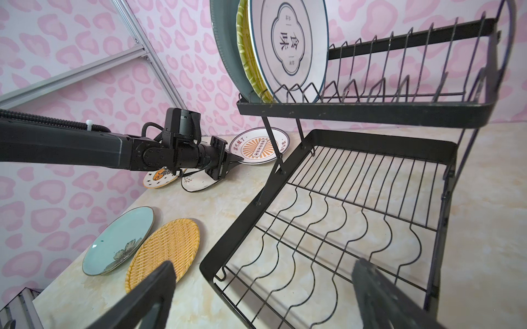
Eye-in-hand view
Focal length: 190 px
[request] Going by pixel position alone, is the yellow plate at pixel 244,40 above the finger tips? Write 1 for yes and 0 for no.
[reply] 1
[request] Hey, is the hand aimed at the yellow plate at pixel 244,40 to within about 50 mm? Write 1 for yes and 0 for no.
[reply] 0
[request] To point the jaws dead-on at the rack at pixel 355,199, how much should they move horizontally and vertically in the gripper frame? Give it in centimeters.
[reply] 19 right, then 13 down
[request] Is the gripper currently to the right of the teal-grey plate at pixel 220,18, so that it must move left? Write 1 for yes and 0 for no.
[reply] 1
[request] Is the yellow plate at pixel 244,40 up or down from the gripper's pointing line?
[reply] up
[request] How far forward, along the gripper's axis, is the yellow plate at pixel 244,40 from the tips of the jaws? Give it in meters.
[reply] 0.22
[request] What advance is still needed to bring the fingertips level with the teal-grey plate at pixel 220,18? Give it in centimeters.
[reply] 22
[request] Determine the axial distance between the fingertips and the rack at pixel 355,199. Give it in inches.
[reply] 9
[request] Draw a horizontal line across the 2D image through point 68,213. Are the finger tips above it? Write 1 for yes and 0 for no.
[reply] 0
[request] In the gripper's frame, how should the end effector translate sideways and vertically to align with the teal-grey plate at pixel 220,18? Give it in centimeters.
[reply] 5 left, then 14 up
